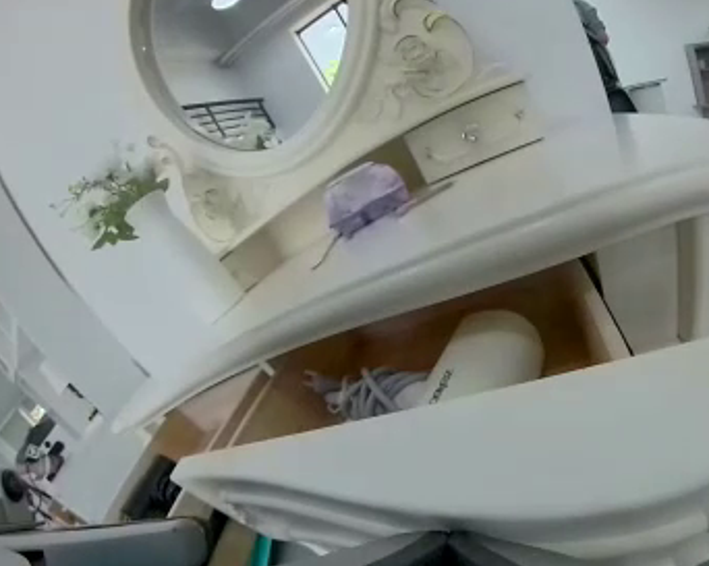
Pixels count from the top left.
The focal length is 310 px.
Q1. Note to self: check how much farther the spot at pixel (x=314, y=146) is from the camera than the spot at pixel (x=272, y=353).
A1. 31.5 cm.

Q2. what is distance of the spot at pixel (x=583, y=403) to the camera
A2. 7.9 cm.

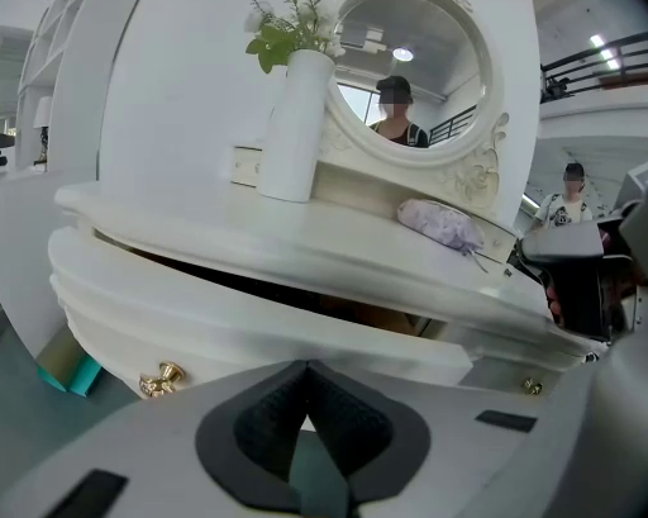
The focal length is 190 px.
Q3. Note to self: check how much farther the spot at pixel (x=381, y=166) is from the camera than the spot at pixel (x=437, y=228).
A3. 12.3 cm.

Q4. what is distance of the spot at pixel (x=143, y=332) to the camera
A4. 9.2 cm.

